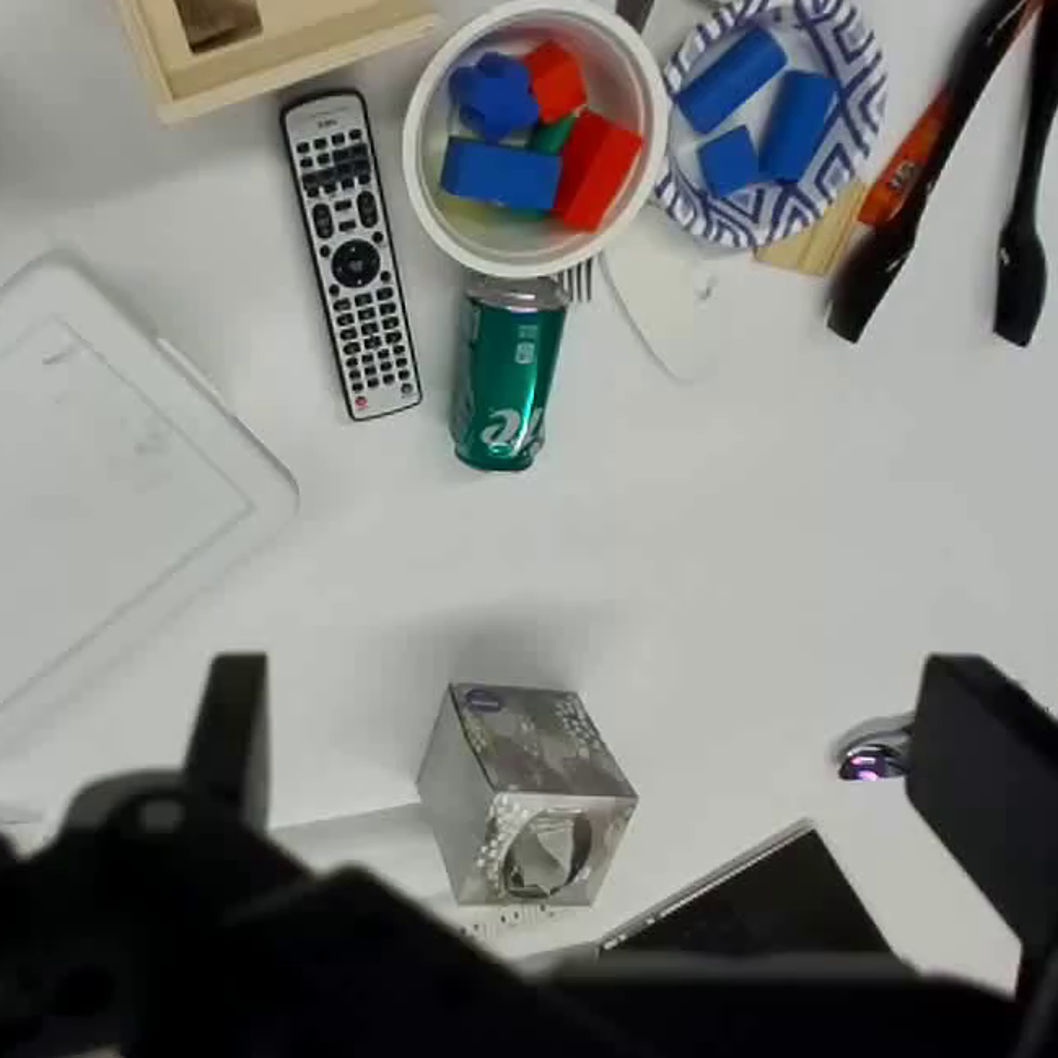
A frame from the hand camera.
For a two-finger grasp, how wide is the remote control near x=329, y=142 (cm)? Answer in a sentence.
Measured across, the remote control near x=329, y=142 comes to 5.0 centimetres.

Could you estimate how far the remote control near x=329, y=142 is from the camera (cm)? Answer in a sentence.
The estimated depth of the remote control near x=329, y=142 from the camera is 69.0 centimetres.

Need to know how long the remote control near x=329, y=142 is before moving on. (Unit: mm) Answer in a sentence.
The longest side of the remote control near x=329, y=142 is approximately 203 millimetres.

